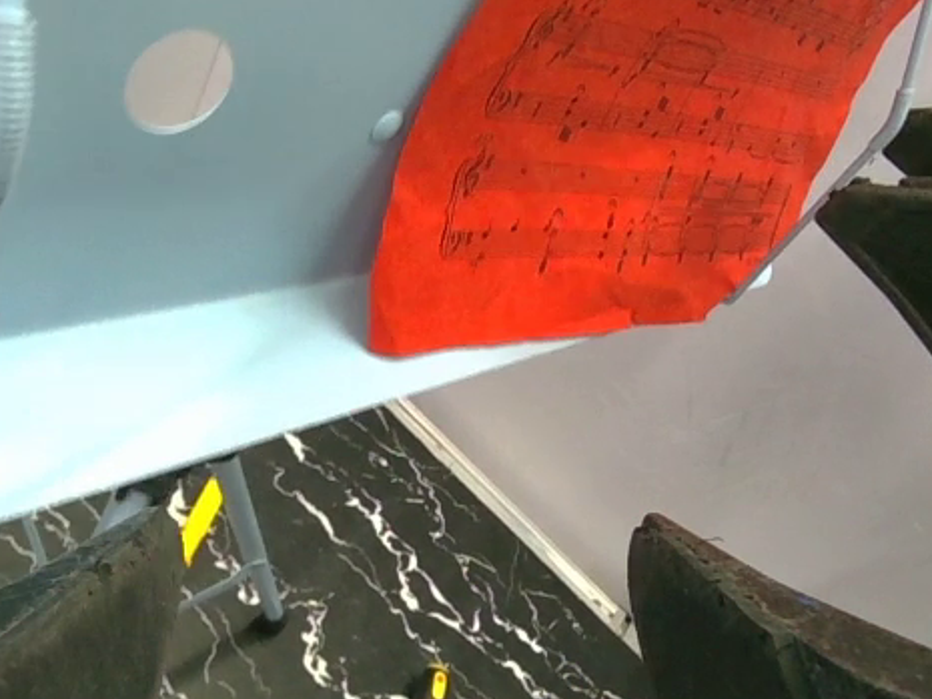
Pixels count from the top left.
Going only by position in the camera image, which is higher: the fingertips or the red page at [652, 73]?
the red page at [652, 73]

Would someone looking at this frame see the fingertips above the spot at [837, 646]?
yes

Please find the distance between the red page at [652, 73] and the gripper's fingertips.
14.7 cm

